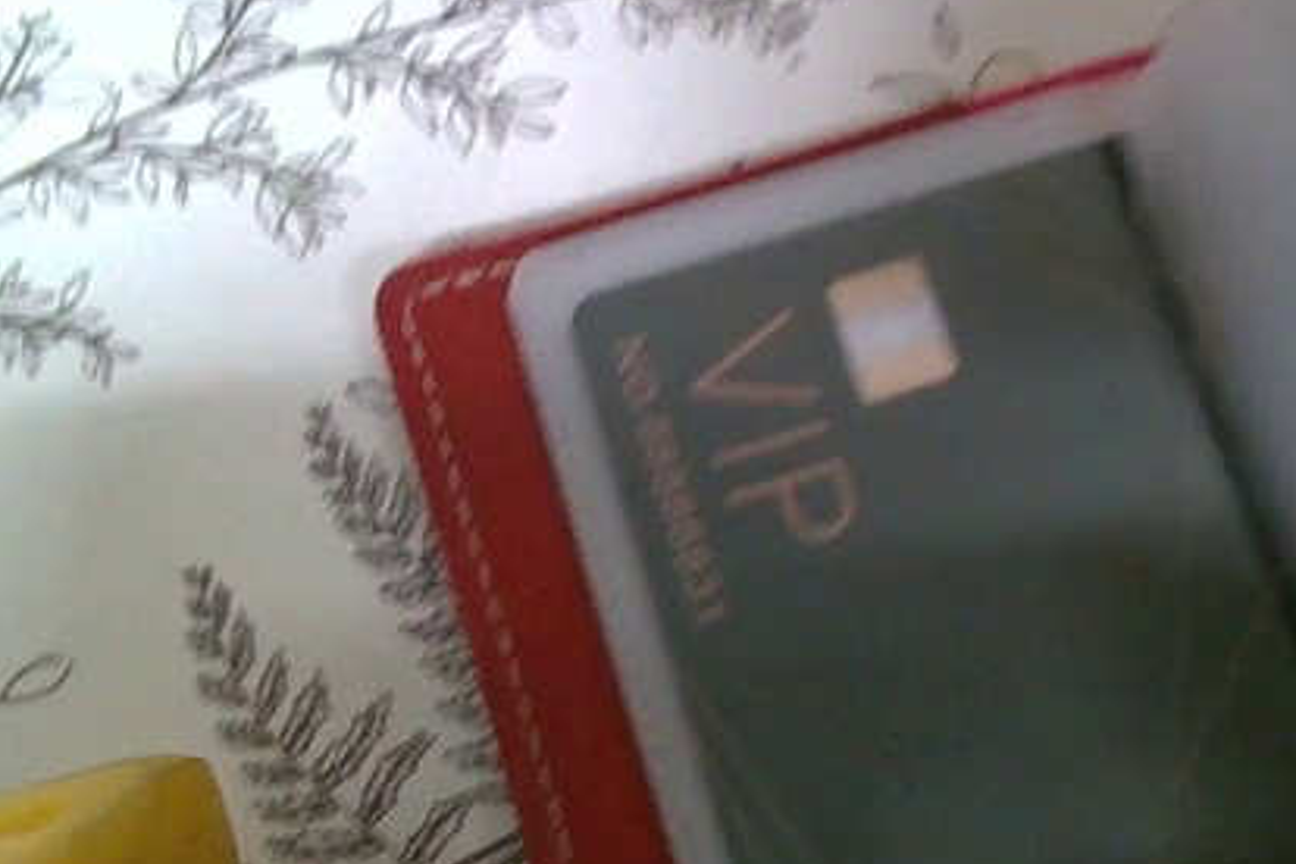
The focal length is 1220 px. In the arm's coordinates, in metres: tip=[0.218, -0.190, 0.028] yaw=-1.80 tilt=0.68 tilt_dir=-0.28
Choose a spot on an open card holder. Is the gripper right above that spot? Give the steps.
Open card holder: pixel (471, 514)
Going straight down, the gripper lands at: (830, 798)
Gap right in the picture ≈ -0.030 m
Gap up in the picture ≈ 0.024 m
Picture right, in the arm's axes = (cos(yaw), sin(yaw)) = (cos(-1.80), sin(-1.80)) = (-0.227, -0.974)
Picture up, in the arm's axes = (-sin(yaw), cos(yaw)) = (0.974, -0.227)
Move = gap right × picture right + gap up × picture up = -0.030 × (-0.227, -0.974) + 0.024 × (0.974, -0.227) = (0.030, 0.024) m
Target = tip + move = (0.218, -0.190) + (0.030, 0.024) = (0.248, -0.166) m
Length of the move = √(0.030² + 0.024²) = 0.038 m
Lined up (within 0.02 m)? 0.038 ≥ 0.02, so no
